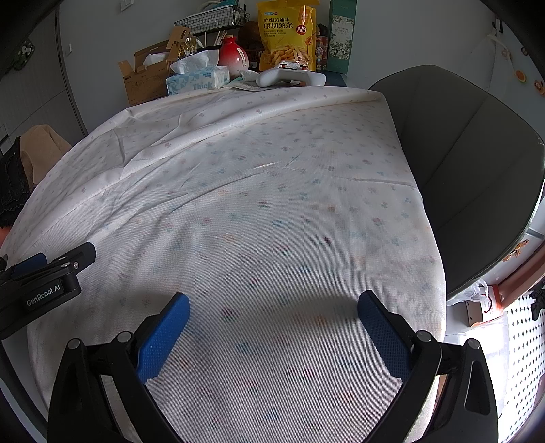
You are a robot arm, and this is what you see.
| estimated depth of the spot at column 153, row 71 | 36.2 cm |
